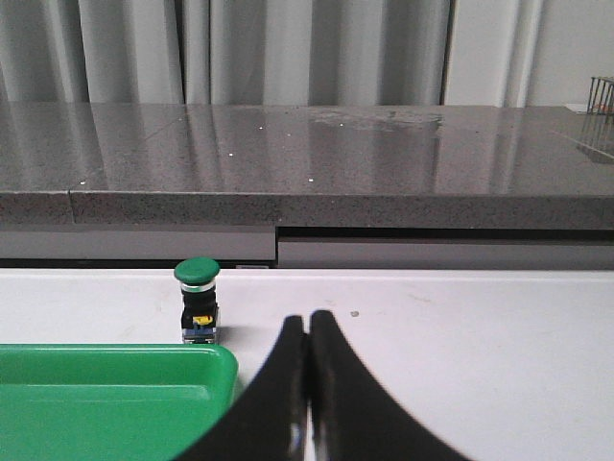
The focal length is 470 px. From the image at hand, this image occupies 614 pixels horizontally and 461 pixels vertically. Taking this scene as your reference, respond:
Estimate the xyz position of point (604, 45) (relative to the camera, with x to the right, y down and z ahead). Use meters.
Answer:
(0.647, -0.373, 1.023)

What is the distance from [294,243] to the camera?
56.0 centimetres

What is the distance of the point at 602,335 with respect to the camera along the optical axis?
0.450 m

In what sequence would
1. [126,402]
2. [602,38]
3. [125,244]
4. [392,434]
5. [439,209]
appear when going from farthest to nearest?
[602,38]
[125,244]
[439,209]
[126,402]
[392,434]

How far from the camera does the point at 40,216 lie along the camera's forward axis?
20.89 inches

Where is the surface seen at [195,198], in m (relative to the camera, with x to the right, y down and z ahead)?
(-0.120, -0.023, 0.520)

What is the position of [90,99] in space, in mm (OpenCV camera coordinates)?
(-491, -276, 1097)

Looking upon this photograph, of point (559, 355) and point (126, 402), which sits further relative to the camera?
point (559, 355)

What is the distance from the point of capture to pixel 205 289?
40.2 centimetres

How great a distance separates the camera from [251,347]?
0.429m

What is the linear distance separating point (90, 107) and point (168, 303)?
27.73 inches

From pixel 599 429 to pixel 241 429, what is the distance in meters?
0.379

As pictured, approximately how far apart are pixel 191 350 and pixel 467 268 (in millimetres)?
347

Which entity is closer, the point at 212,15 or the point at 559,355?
the point at 559,355

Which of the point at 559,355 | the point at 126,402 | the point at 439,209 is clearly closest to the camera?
the point at 126,402

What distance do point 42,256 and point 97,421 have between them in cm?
29.4

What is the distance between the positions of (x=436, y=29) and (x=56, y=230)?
86.3 centimetres

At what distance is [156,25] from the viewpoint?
1.031 m

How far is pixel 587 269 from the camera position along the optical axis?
0.569m

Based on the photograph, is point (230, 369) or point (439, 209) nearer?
point (230, 369)

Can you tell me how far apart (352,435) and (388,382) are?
34.6cm

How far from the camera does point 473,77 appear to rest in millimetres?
1068

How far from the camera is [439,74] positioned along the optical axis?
1076 mm
